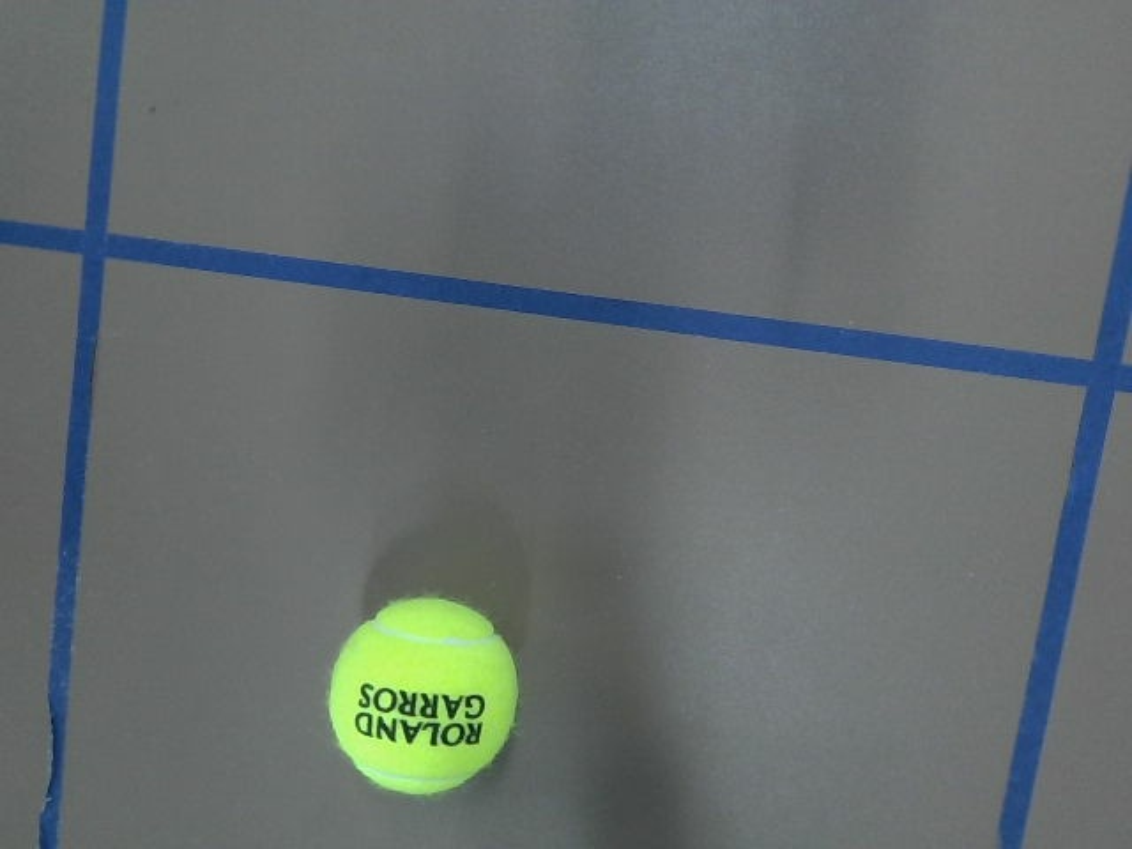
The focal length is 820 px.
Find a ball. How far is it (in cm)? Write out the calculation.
Position in the image: (421, 699)
Opposite edges: (348, 754), (498, 636)
Span in the image = sqrt((498 - 348)**2 + (754 - 636)**2) = 191 px
Physical span ~ 6.5 cm
Depth = focal length * physical span / span in the image = 820 * 6.5 / 191 = 27.9 cm
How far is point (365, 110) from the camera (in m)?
0.324
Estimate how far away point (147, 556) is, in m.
0.352
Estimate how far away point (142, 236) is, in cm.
33.9
